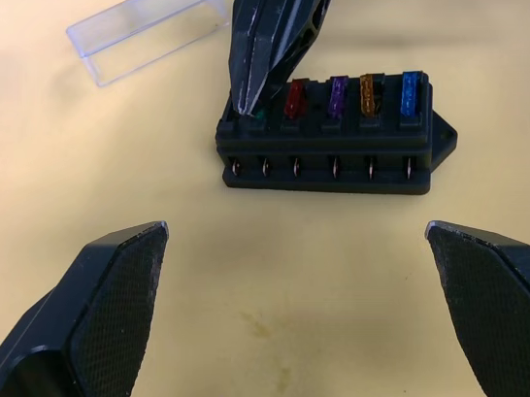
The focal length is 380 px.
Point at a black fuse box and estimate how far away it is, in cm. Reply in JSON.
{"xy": [316, 148], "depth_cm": 15.4}
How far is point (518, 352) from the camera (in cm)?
6.6
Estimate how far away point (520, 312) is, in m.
0.066
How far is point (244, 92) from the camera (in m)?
0.150
